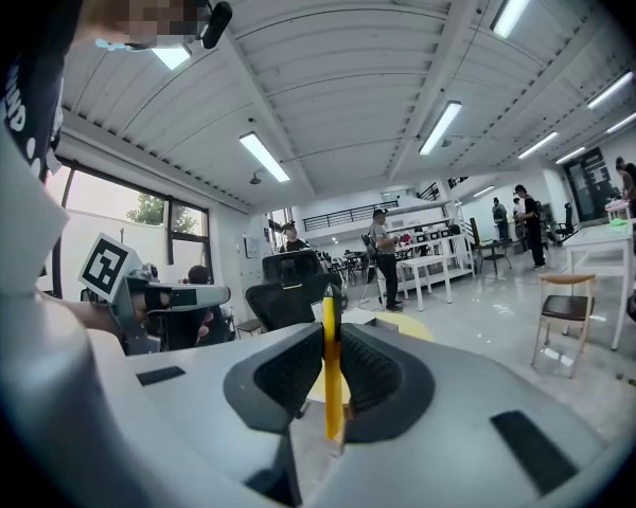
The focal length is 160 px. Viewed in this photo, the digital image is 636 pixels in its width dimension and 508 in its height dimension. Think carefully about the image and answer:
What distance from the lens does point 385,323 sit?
0.56 metres

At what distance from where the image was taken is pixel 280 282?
2.708ft

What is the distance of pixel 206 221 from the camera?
10.469 feet

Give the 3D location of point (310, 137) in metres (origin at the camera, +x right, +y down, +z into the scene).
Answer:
(-0.148, -1.817, 2.127)

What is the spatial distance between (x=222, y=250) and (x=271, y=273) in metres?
3.03

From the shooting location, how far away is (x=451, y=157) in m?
2.67

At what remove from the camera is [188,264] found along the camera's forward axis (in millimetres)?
2722

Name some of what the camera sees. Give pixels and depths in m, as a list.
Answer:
- thin yellow stick [329,352]: 0.102 m

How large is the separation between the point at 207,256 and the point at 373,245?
11.189 feet

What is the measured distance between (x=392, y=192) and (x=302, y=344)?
4.83 m

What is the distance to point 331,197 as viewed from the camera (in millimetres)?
3998

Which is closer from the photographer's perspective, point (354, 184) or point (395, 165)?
point (395, 165)

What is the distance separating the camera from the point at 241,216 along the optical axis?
13.311ft

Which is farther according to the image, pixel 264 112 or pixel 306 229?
pixel 306 229

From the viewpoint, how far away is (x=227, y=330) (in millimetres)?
1310

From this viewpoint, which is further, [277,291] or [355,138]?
[355,138]

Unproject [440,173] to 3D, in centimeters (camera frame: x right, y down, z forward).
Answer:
(308.1, -204.4, 308.5)

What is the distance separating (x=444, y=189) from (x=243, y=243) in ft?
16.43
